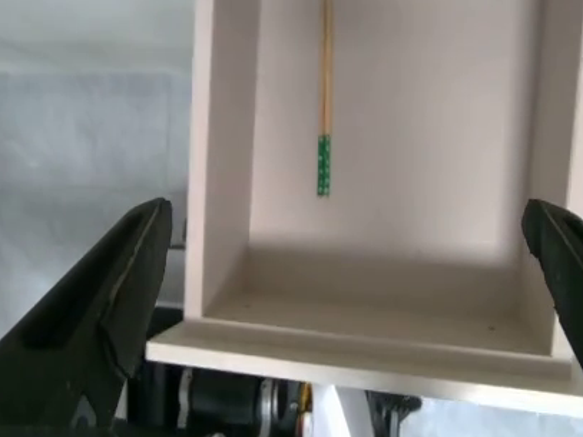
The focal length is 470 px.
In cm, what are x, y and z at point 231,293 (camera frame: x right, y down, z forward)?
(-7.0, 8.7, 55.4)

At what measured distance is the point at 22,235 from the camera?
1.102 meters

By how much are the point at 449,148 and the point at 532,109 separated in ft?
0.313

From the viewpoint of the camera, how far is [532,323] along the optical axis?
466mm

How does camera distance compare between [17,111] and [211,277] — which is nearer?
[211,277]

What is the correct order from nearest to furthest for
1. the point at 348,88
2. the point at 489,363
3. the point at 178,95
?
the point at 489,363 → the point at 348,88 → the point at 178,95

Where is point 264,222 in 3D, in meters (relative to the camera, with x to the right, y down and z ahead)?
(-0.034, 0.005, 0.596)

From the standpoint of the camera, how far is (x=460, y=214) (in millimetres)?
532

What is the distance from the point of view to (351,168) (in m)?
0.562

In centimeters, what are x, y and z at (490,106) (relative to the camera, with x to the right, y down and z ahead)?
(22.2, -12.5, 51.2)

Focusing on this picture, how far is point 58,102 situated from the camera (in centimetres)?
104.9

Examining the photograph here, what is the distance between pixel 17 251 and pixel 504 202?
1.058m

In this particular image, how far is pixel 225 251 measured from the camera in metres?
0.535

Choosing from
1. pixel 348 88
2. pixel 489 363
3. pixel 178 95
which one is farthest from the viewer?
pixel 178 95

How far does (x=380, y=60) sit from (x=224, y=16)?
0.183 m

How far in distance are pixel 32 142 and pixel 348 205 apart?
835 mm

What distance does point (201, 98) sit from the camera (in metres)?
0.463

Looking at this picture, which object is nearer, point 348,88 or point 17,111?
point 348,88

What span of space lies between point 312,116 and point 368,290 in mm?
222

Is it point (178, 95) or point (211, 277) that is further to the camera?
point (178, 95)

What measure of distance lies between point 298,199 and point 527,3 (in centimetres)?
33.5

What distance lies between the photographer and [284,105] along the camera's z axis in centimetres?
57.6

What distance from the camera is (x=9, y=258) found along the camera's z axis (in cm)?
111.8
